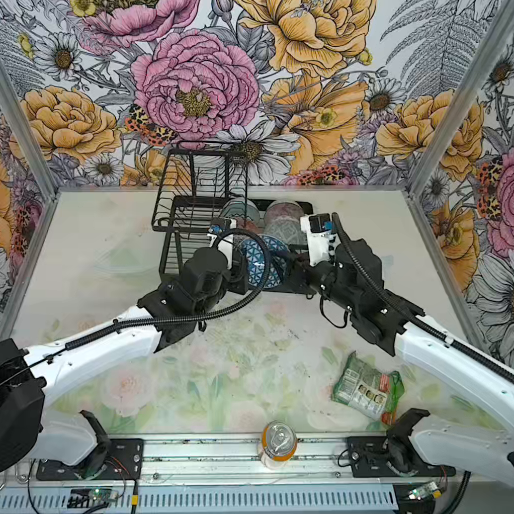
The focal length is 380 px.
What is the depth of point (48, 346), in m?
0.473
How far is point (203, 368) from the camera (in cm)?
87.5
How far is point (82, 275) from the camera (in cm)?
103.5
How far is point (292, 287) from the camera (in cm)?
70.6
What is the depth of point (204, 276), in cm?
58.2
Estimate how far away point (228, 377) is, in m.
0.861
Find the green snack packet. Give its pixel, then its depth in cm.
(374, 393), 80.5 cm
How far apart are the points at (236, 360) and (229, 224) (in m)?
0.367
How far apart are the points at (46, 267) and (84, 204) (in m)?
0.243
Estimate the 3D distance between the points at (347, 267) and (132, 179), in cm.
84.9
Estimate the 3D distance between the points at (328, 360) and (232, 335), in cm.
23.1
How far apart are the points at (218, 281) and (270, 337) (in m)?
0.390
